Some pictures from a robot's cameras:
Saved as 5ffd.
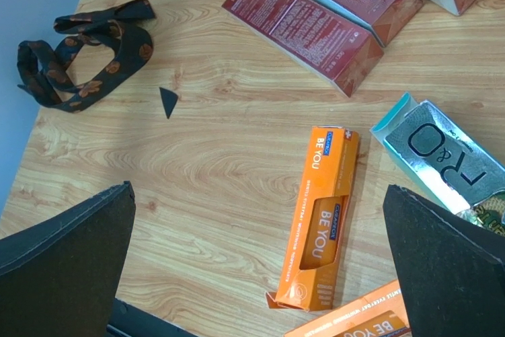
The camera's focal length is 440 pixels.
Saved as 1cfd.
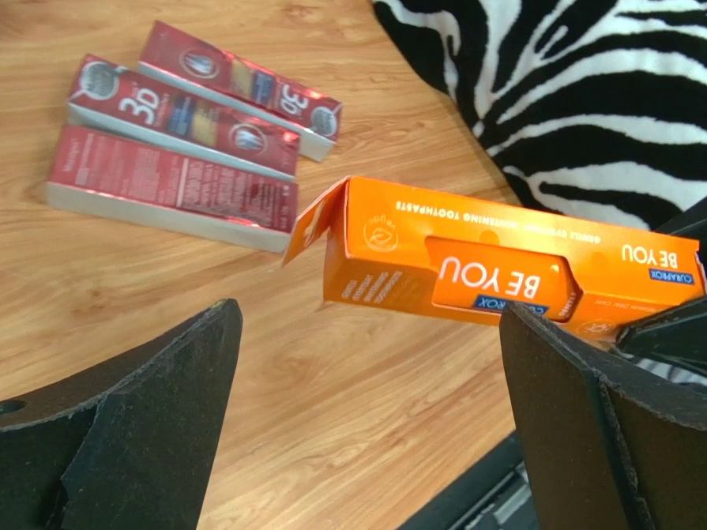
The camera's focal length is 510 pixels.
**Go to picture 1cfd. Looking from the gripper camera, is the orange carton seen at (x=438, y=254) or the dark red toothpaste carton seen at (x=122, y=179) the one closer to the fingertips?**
orange carton

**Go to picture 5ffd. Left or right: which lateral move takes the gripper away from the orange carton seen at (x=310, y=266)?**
left

